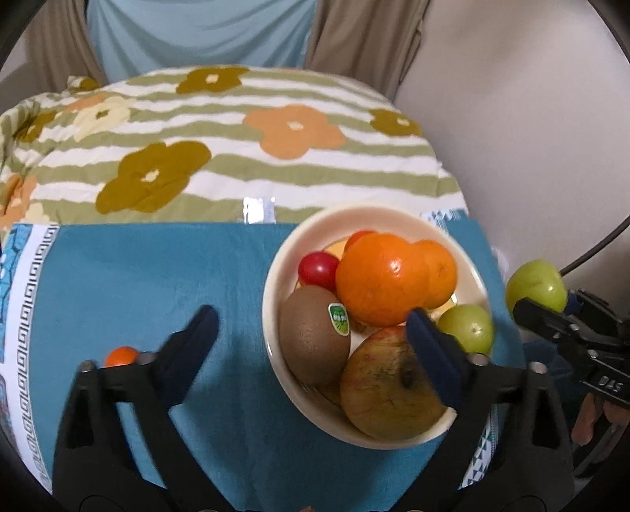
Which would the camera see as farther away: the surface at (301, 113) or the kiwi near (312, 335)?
My answer is the surface at (301, 113).
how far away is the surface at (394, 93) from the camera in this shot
Maybe 109.1 cm.
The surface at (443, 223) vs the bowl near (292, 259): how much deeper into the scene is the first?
9.5 cm behind.
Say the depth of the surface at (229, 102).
Depth: 64.5 cm.
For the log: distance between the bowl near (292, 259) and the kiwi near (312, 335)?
They're about 6.1 cm apart.
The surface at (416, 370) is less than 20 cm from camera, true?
Yep.
